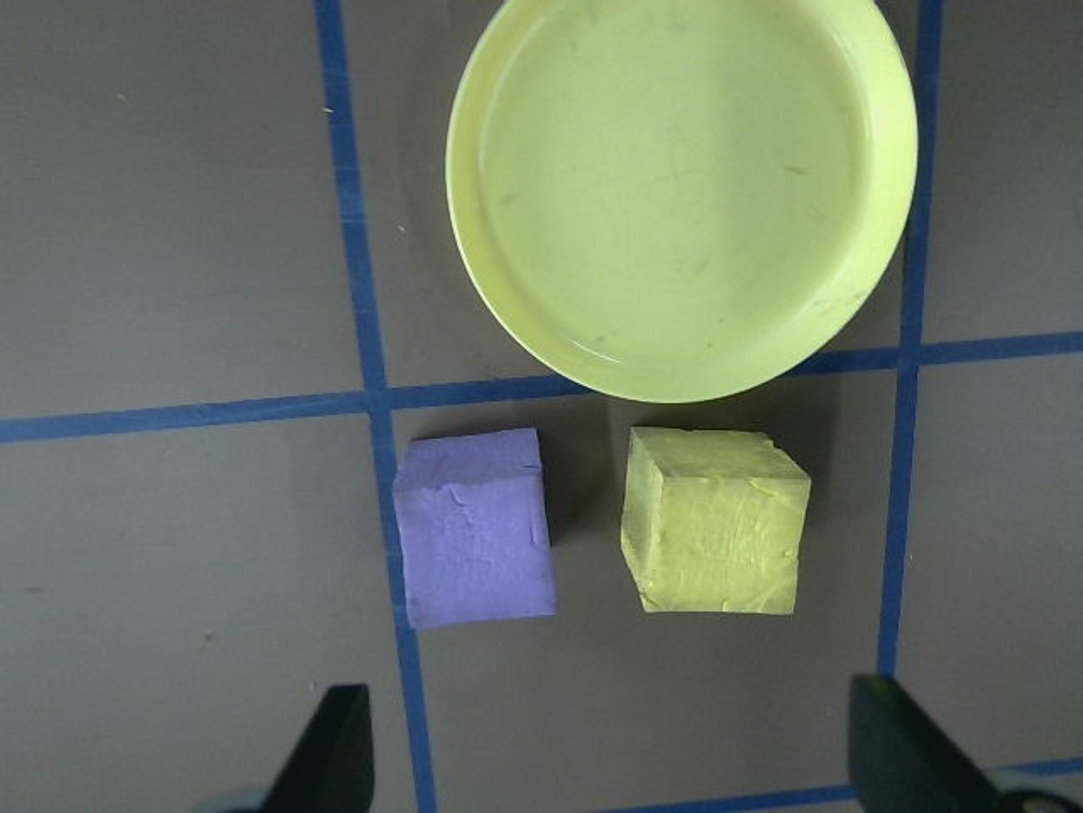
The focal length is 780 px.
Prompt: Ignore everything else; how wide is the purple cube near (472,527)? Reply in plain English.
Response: It's about 5.4 cm across.

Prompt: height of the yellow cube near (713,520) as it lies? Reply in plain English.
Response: It stands 6.0 cm high.

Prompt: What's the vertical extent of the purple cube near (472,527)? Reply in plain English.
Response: It stands 6.2 cm high.

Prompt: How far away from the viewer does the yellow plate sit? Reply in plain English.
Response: 31.8 cm from the camera.

